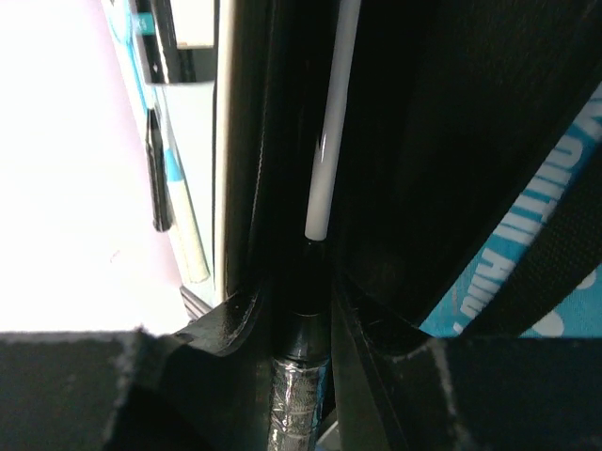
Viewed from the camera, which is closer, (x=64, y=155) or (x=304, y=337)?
(x=304, y=337)

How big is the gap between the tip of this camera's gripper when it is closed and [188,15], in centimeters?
16.1

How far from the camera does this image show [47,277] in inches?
29.69

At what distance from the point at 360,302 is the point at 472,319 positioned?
3.11 inches

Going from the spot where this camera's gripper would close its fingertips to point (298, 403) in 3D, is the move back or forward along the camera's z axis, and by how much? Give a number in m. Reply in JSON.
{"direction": "back", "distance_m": 0.020}

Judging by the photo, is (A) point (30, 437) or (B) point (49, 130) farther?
(B) point (49, 130)

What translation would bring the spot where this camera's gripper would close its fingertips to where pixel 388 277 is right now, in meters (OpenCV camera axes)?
(0.042, 0.008, 0.021)

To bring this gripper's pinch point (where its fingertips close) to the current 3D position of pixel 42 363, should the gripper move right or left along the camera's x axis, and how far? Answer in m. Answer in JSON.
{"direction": "left", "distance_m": 0.022}

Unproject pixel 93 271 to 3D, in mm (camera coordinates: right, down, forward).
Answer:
(-457, 105, 797)

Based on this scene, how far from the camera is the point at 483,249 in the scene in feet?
0.455

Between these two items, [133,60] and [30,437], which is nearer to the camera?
[30,437]

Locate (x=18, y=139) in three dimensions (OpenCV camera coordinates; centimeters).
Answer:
(-55.9, -16.5, 71.7)

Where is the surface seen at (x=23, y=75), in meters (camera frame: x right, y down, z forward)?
(-0.546, -0.291, 0.716)

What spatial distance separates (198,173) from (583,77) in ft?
1.452

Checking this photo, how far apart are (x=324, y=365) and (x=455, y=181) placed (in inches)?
3.19

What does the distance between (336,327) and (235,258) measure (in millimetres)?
47

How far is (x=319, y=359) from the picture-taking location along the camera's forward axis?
12.6 centimetres

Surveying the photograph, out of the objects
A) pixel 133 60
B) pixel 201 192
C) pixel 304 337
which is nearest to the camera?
pixel 304 337

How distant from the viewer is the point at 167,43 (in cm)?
28.2

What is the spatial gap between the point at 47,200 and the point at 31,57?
28.2 centimetres

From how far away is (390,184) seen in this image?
0.505ft

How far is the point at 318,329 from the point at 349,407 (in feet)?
0.151

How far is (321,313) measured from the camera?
12.5 centimetres

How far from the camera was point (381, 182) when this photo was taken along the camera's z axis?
0.158 m

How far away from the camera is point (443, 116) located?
0.127 metres

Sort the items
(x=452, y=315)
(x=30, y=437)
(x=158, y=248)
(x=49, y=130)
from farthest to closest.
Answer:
(x=158, y=248), (x=49, y=130), (x=452, y=315), (x=30, y=437)

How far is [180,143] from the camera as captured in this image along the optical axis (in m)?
0.518
